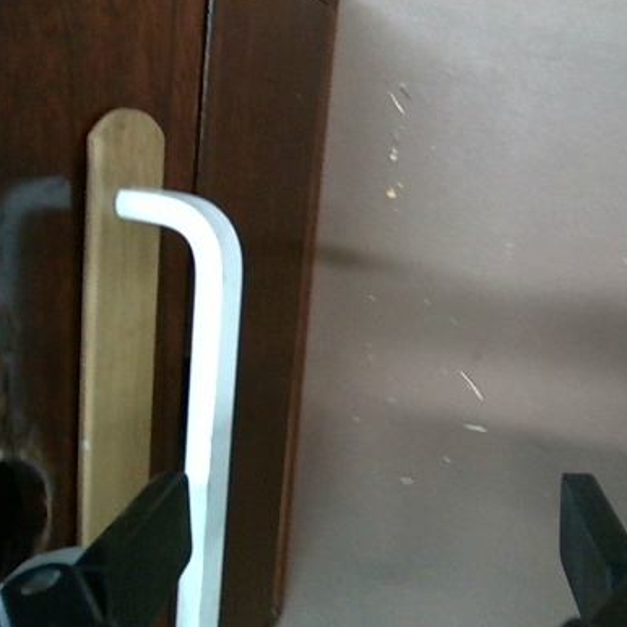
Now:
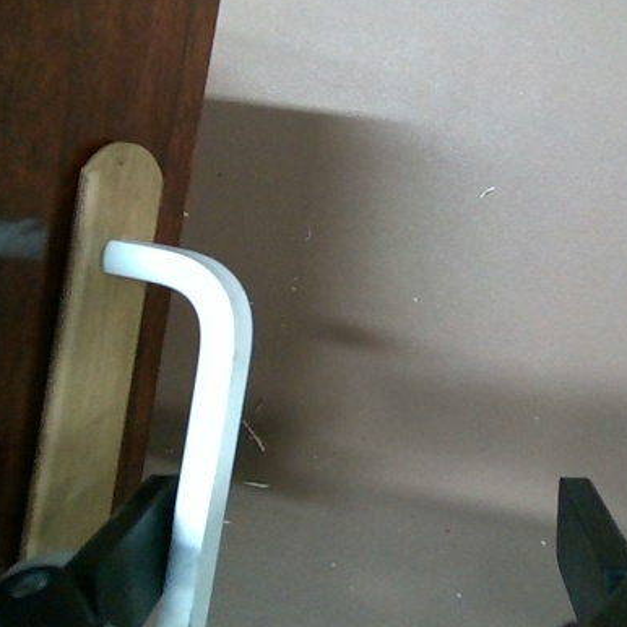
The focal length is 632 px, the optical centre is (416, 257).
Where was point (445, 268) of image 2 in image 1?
out of view
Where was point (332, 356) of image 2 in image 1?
[549, 314]
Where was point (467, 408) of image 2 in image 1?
out of view
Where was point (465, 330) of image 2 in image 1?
out of view
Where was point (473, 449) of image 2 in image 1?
out of view
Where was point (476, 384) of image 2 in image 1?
out of view
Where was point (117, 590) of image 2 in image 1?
on the gripper
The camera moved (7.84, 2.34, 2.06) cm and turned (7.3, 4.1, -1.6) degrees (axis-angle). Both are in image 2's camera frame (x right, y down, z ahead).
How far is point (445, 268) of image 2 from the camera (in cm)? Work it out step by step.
Same point in image 1: out of view, so can't triangulate
Depth: about 27.1 cm
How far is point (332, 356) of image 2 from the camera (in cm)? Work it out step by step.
Same point in image 1: (549, 314)
Lens distortion: small
With the camera's turn undone = (549, 314) rotated by (-7.3, -4.1, 1.6) degrees = (502, 398)
Disparity in x = 502 - 332 = 170 px
Pixels from centre = 502 - 416 = 86 px
Depth = (focal length * move right - pixels from centre * move ahead) / disparity = (632 * 7.84 - 86 * 2.06) / 170 = (4954.88 - 177.16) / 170 = 4777.72 / 170 = 28.1 cm
